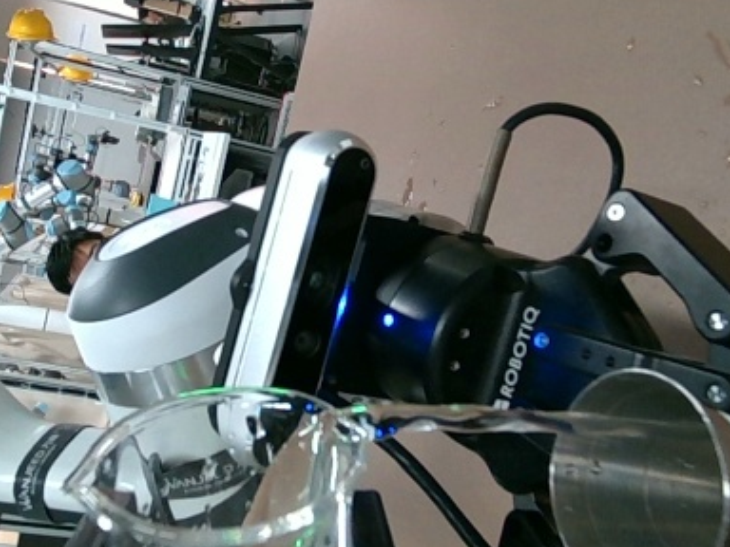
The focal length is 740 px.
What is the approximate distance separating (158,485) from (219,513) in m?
0.015

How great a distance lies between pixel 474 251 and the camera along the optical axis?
228 millimetres

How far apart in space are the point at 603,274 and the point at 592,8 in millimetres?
351

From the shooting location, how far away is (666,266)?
0.215 metres

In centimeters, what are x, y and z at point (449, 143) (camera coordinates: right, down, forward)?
(7.7, -12.1, 69.2)

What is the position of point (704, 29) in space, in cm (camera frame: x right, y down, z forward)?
(18.3, -13.3, 41.5)

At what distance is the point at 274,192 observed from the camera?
203mm

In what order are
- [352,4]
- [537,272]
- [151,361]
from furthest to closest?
[352,4] > [151,361] > [537,272]

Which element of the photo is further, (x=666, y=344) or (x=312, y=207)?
(x=666, y=344)

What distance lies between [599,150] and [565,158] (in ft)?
0.117

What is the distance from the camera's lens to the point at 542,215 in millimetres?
530

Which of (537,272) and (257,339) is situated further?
(537,272)

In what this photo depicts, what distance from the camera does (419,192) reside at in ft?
2.420

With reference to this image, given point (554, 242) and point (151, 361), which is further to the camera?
point (554, 242)

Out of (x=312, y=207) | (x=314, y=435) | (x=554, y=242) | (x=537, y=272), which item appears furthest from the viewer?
(x=554, y=242)

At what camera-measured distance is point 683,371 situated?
19.4cm

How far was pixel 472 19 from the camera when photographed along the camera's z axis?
696mm

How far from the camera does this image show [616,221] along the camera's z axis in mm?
230

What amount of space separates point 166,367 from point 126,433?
5.14 inches

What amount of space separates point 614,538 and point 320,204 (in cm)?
10.6

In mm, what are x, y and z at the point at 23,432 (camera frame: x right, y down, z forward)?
(-178, 83, 367)

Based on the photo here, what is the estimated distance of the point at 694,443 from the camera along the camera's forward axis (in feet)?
0.541

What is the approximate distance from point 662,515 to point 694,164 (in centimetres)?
28.5
